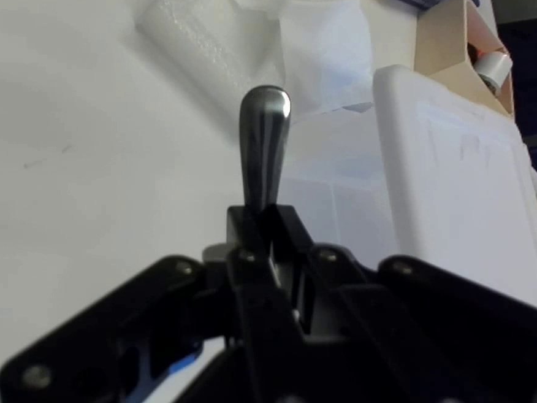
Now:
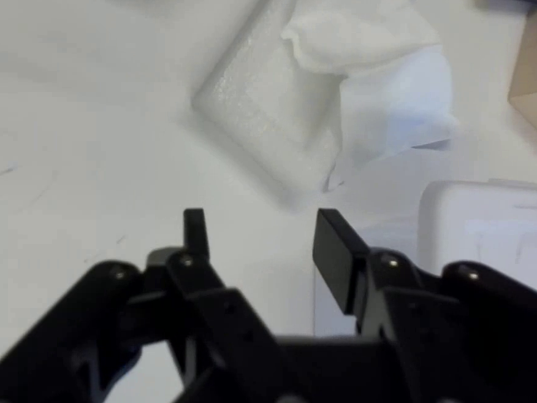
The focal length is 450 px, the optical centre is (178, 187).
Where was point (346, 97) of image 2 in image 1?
[285, 32]
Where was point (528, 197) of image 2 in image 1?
[460, 102]
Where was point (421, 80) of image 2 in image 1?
[346, 34]
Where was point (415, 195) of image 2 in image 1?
[353, 151]
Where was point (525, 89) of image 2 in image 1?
[427, 71]
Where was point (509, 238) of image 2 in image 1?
[452, 134]
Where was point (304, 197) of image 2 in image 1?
hidden
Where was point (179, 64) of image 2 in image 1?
out of view
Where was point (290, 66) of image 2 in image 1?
[229, 2]
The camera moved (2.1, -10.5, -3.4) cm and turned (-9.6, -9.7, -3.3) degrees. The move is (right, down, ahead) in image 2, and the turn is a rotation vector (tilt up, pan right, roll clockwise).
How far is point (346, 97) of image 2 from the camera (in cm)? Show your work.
In image 1: (285, 32)
Lens distortion: small
Corrected for the turn = (285, 32) rotated by (9.6, 9.7, 3.3) degrees = (395, -62)
Shift in y = -62 - 97 = -159 px
Pixels from centre = -62 - 187 = -249 px
Depth = (focal length * move down - pixels from centre * move ahead) / shift = (450 * (-10.5) - (-249) * (-3.4)) / (-159) = (-4725 - 846.6) / (-159) = -5571.6 / (-159) = 35.0 cm
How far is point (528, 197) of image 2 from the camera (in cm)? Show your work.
In image 1: (460, 102)
Lens distortion: small
Corrected for the turn = (460, 102) rotated by (9.6, 9.7, 3.3) degrees = (606, 25)
Shift in y = 25 - 197 = -172 px
Pixels from centre = 25 - 187 = -162 px
Depth = (focal length * move down - pixels from centre * move ahead) / shift = (450 * (-10.5) - (-162) * (-3.4)) / (-172) = (-4725 - 550.8) / (-172) = -5275.8 / (-172) = 30.7 cm
